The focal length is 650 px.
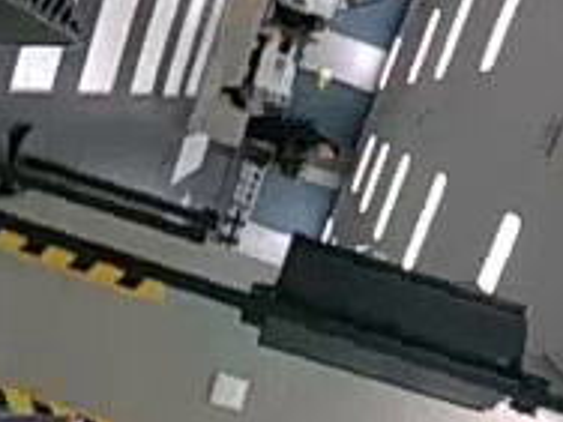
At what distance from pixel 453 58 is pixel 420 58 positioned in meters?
1.093

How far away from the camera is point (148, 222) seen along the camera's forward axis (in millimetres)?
2408

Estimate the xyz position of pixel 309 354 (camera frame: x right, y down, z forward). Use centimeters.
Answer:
(7.9, 39.0, 174.0)

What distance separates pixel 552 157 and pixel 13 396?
3222 mm

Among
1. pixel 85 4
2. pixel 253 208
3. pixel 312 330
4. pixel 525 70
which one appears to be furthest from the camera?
pixel 253 208

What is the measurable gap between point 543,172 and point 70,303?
116.46 inches

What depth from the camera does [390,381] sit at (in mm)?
1762

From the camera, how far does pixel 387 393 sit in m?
2.385

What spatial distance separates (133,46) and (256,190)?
510.6 centimetres

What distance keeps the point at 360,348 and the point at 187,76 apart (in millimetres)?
3952

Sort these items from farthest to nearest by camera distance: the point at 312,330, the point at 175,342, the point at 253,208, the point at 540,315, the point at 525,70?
the point at 253,208 > the point at 525,70 > the point at 540,315 > the point at 175,342 > the point at 312,330

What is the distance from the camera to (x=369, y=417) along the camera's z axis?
240.0 centimetres

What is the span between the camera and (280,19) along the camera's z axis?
7213 mm

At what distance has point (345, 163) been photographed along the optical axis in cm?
905.9

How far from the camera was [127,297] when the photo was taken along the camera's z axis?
92.63 inches

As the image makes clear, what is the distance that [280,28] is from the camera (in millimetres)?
7172

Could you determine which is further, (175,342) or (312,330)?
(175,342)

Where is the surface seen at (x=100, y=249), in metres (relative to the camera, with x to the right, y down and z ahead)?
(-0.469, 0.103, 1.717)

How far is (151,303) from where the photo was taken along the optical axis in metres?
2.355

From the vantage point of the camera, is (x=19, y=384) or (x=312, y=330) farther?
(x=19, y=384)

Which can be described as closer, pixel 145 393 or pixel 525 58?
pixel 145 393

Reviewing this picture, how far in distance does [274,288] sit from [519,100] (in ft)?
12.452

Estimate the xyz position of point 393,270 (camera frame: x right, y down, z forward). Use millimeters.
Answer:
(309, 165, 1758)
